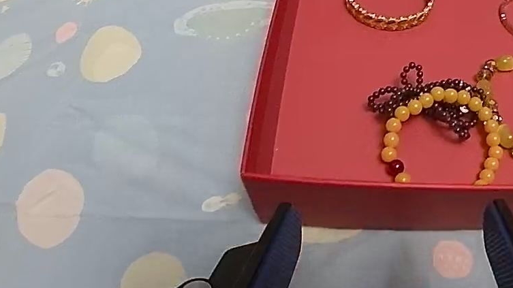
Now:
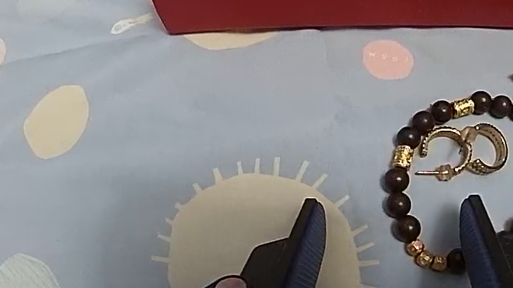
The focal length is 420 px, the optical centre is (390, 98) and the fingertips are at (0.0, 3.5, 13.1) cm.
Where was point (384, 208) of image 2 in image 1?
out of view
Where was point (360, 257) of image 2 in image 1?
out of view
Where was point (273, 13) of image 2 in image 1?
[359, 221]
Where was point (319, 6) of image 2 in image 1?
[400, 220]
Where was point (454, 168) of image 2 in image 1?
out of view
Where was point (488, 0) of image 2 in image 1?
out of view
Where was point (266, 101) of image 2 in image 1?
out of view
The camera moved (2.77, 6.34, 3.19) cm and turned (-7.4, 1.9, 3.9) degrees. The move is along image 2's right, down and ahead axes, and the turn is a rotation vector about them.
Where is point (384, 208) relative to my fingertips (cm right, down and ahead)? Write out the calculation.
Same point in image 1: out of view, so can't triangulate
Depth by eye ≈ 13.0 cm
Right of the camera = (x − centre x) × depth / focal length = (384 − 390) × 13.0 / 420 = -0.2 cm
Down from the camera = (y − centre y) × depth / focal length = (208 − 98) × 13.0 / 420 = 3.4 cm
Offset = (right, down, depth) − fingertips = (-0.2, 3.4, 13.0) − (0.0, 3.5, 13.1) = (-0.2, -0.1, -0.1) cm
Between the fingers? yes
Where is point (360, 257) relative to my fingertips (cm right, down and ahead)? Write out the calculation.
Same point in image 1: out of view, so can't triangulate
Depth by eye ≈ 12.2 cm
Right of the camera ≈ -0.9 cm
Down from the camera ≈ 4.9 cm
Offset = (right, down, depth) − fingertips = (-0.9, 4.9, 12.2) − (0.0, 3.5, 13.1) = (-0.9, 1.4, -0.9) cm
Between the fingers? maybe
